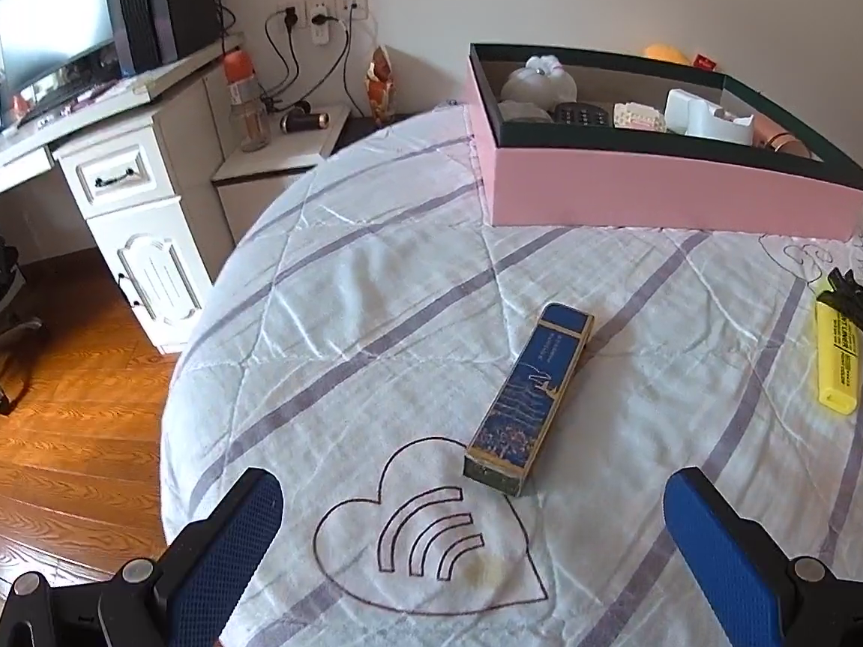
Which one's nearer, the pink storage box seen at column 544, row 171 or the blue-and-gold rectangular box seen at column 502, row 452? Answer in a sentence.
Comparing how far the pink storage box seen at column 544, row 171 and the blue-and-gold rectangular box seen at column 502, row 452 are from the camera, the nearer is the blue-and-gold rectangular box.
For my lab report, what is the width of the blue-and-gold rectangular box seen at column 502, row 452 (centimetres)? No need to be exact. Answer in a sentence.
The width of the blue-and-gold rectangular box seen at column 502, row 452 is 2 centimetres.
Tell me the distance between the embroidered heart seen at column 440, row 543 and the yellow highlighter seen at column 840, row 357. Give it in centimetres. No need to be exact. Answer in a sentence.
A string stretched from the embroidered heart seen at column 440, row 543 to the yellow highlighter seen at column 840, row 357 would measure 20 centimetres.
